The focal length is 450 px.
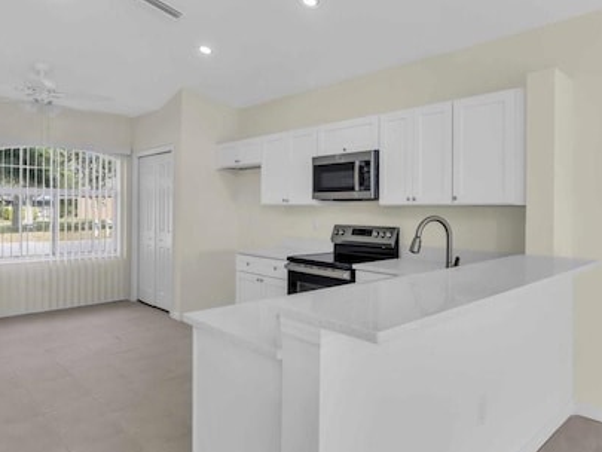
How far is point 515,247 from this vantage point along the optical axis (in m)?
3.13

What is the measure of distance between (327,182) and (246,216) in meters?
1.97

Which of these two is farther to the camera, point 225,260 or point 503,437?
point 225,260

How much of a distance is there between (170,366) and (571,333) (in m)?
3.16

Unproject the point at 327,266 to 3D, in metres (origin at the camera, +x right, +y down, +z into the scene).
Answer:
(0.23, 0.32, 3.60)

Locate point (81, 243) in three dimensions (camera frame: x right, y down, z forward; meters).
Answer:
(-2.91, 0.20, 6.43)

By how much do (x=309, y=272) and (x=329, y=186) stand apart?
2.66 feet

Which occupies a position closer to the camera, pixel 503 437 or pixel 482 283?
pixel 482 283

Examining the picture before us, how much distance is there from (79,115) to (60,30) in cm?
225

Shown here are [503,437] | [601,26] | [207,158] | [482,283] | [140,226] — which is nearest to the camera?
[482,283]

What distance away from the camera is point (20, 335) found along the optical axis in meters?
5.16

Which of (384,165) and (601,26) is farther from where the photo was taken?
(384,165)

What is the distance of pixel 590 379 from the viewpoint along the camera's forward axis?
276cm

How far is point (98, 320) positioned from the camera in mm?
5678

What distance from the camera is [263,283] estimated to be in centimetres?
448

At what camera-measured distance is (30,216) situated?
6.05 m

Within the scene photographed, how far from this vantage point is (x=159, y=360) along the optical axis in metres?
4.19

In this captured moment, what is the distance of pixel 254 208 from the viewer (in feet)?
18.5

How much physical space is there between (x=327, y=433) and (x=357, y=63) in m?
3.42

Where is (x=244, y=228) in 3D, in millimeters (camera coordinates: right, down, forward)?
(-686, 13, 5805)

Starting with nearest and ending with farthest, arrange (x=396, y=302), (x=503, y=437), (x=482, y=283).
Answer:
(x=396, y=302) → (x=482, y=283) → (x=503, y=437)

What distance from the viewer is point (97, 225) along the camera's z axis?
6558mm

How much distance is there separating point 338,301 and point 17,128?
589 centimetres
